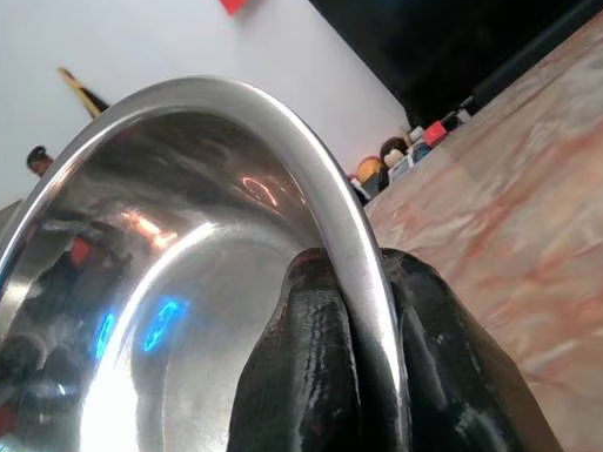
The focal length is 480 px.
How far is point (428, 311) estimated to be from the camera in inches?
2.63

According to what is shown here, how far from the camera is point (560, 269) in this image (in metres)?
0.345

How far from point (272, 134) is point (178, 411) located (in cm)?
10.1

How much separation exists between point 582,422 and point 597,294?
0.305ft

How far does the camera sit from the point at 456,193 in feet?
2.026

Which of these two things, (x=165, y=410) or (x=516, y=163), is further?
(x=516, y=163)

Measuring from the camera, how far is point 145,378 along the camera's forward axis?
16.3 cm

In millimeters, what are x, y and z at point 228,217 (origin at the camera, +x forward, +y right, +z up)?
(149, -23, 2)

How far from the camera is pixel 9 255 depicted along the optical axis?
16.3 cm

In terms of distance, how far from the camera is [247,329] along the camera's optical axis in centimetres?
13.7

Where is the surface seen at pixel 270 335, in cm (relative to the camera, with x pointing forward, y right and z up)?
(6.8, -0.4, -1.6)

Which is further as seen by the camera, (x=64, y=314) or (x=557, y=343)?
(x=557, y=343)

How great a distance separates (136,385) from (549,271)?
0.309m

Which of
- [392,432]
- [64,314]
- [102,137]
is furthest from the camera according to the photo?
[64,314]

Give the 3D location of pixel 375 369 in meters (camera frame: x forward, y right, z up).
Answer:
(0.065, 0.010, -0.020)

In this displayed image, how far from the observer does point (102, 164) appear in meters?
0.150

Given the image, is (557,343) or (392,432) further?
(557,343)

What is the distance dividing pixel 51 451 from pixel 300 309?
14.4 cm

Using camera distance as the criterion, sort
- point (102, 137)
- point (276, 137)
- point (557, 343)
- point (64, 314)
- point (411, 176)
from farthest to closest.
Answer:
point (411, 176) > point (557, 343) > point (64, 314) > point (102, 137) > point (276, 137)

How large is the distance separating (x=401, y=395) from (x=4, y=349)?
158 millimetres

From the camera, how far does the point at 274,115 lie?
0.095 metres

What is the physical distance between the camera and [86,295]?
0.565ft

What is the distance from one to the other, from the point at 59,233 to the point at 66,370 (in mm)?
51
